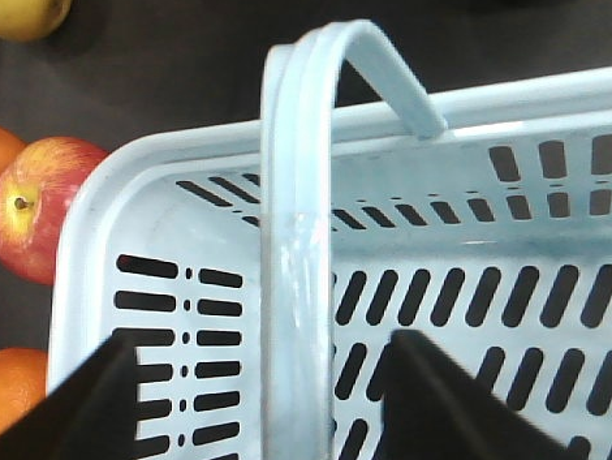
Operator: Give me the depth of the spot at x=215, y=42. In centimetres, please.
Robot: 43.9
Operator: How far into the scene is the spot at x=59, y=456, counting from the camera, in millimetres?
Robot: 75
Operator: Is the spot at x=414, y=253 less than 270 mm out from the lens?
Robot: no
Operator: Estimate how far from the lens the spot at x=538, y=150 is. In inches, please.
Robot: 9.0
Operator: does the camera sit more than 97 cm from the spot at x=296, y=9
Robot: no
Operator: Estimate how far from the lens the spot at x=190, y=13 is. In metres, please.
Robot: 0.451
